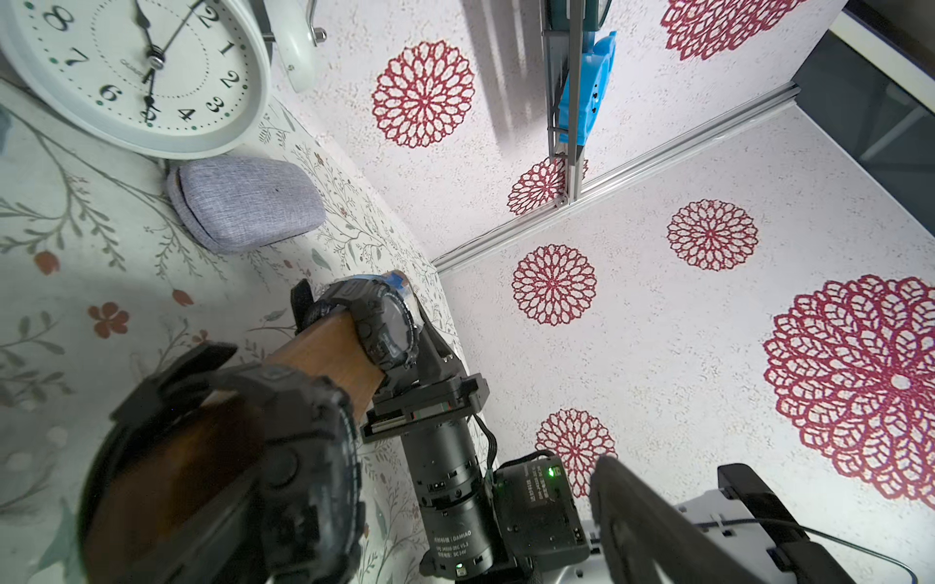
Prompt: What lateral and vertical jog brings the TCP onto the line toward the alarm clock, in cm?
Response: That's 14.0 centimetres left and 10.5 centimetres up.

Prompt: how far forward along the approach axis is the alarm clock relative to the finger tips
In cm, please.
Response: Roughly 12.2 centimetres ahead of the tips.

